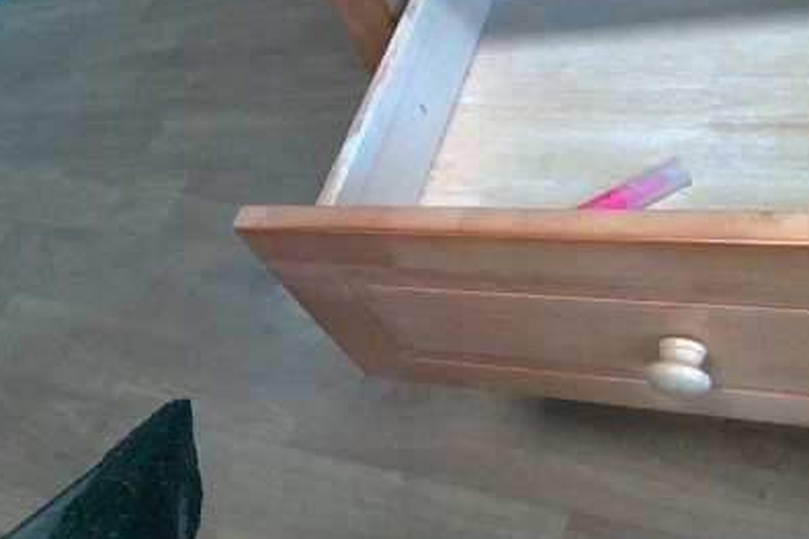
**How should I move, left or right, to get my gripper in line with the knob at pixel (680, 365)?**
right

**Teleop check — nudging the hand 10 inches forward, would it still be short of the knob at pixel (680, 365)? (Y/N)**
N

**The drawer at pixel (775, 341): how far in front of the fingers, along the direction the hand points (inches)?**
6.8 inches

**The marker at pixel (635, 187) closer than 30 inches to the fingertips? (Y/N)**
Y

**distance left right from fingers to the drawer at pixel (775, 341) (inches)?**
4.5 inches to the right

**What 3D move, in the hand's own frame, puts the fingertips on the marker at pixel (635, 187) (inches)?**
3.4 inches to the right, 4.5 inches down and 11.9 inches forward

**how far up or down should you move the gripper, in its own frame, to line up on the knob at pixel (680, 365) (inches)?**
5.1 inches down

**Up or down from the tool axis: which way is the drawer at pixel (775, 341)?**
down

